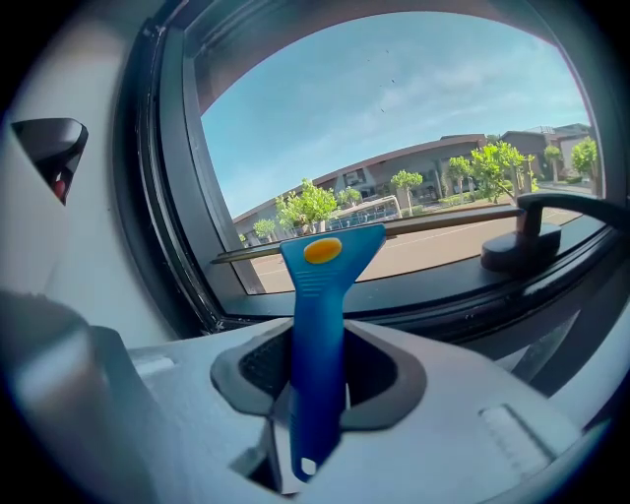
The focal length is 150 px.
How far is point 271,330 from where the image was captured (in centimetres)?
7.5

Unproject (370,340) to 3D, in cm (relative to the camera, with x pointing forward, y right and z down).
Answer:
(6.4, 2.6, 4.5)

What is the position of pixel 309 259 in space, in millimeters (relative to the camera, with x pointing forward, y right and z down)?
(104, -5, 8)

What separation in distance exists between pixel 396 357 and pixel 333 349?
0.038 meters

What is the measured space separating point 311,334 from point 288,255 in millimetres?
57

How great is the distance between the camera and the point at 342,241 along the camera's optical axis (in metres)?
0.107

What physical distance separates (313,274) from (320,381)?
6.6cm

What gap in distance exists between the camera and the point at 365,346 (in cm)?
6.5

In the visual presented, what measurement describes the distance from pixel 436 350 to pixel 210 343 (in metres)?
0.105

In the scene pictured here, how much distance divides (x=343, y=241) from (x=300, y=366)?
0.284 feet

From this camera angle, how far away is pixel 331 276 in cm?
9.6

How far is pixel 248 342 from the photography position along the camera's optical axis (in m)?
0.060

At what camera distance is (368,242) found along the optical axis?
10.3 centimetres

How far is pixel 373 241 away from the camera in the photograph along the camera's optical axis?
0.104 m

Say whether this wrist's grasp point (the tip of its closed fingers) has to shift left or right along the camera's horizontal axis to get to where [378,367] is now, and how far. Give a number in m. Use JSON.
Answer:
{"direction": "right", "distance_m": 0.036}

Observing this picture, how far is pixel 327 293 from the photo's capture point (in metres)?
0.091

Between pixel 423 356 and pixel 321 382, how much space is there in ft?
0.184

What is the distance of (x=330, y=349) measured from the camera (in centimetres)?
7.6

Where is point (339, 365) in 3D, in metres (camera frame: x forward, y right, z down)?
(0.073, 0.013, 0.069)

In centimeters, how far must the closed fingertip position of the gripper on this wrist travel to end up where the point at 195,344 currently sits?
7.5
